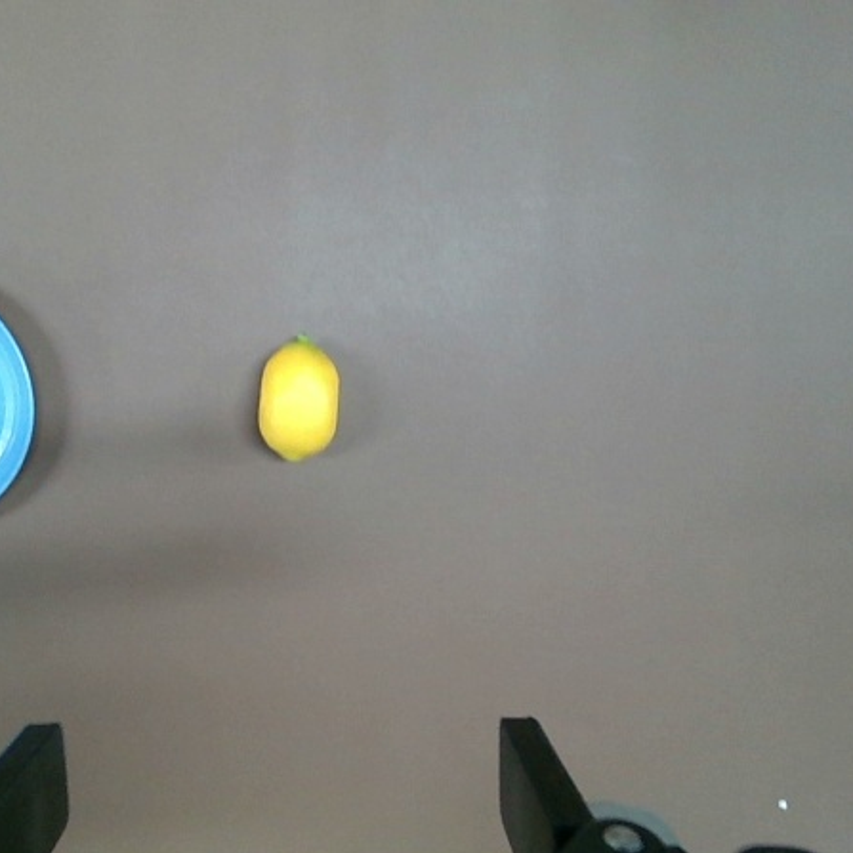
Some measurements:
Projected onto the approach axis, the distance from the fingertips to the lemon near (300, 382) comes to 14.5 in.
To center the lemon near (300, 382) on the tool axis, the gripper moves 0.3 in to the left and 2.9 in up.
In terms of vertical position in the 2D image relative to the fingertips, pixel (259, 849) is further down.
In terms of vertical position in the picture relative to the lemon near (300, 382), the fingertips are further down.
